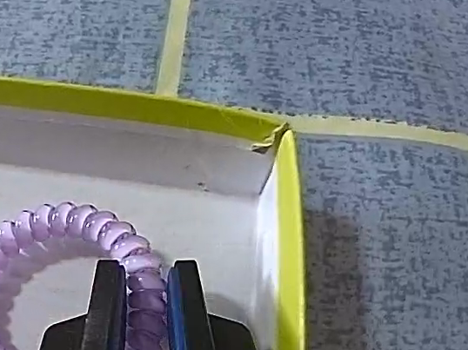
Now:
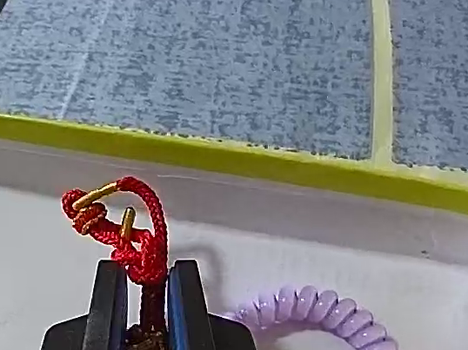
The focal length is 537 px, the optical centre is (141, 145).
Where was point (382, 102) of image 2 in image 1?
[172, 49]
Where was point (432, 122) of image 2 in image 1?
[223, 66]
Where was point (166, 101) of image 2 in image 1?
out of view
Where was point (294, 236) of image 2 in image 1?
[60, 167]
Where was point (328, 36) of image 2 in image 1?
out of view
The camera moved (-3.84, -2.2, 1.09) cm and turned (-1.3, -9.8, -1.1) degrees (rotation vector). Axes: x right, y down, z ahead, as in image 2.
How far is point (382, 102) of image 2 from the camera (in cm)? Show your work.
Match in image 1: (172, 49)
Lens distortion: too large to triangulate
Depth ≈ 16.4 cm
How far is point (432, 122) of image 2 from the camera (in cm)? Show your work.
Match in image 1: (223, 66)
Lens distortion: too large to triangulate
Depth ≈ 15.7 cm
